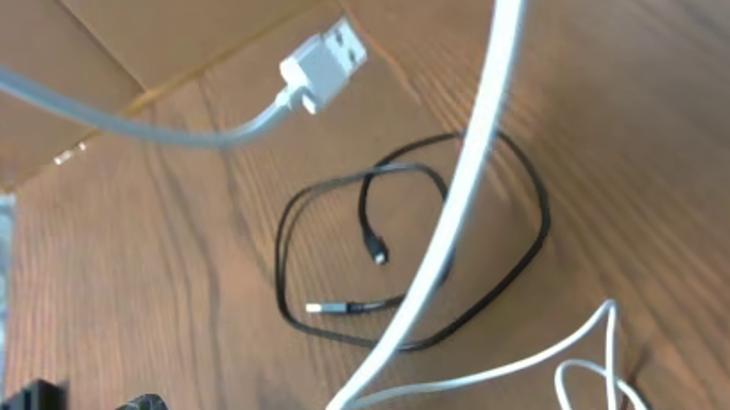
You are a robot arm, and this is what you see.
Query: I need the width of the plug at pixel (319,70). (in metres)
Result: About 0.014 metres
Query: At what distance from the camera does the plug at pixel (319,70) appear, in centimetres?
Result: About 14.9 centimetres
